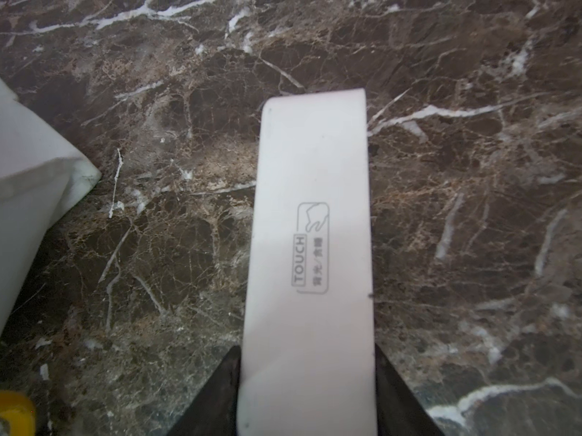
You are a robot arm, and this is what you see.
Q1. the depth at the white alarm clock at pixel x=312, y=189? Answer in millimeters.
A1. approx. 94 millimeters

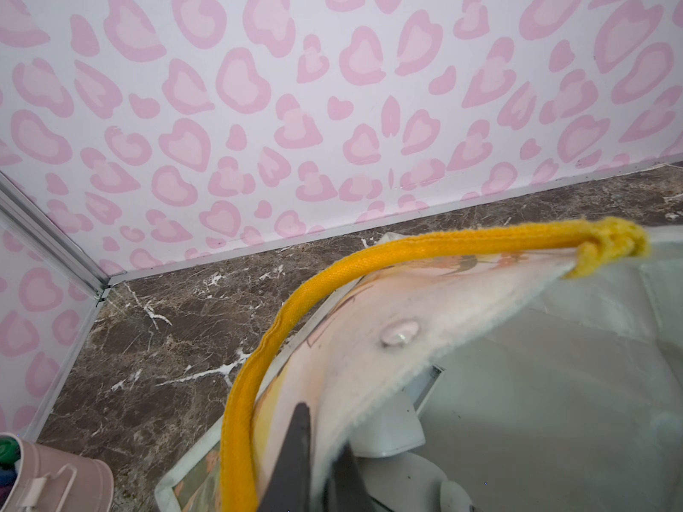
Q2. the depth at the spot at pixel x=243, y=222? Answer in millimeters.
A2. approx. 512 millimeters

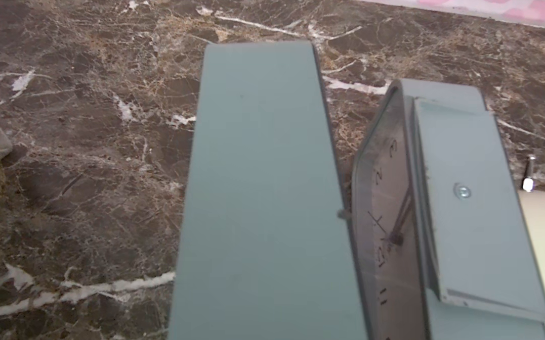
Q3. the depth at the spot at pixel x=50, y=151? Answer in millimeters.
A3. approx. 241 millimeters

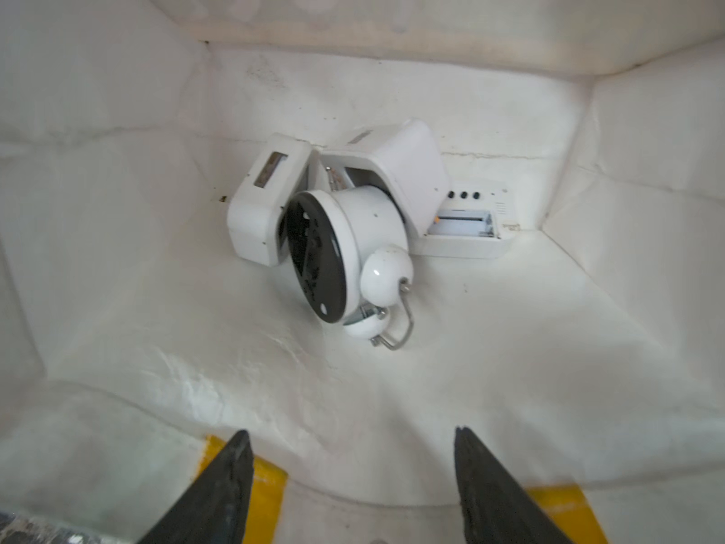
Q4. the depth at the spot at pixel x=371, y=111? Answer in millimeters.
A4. approx. 227 millimeters

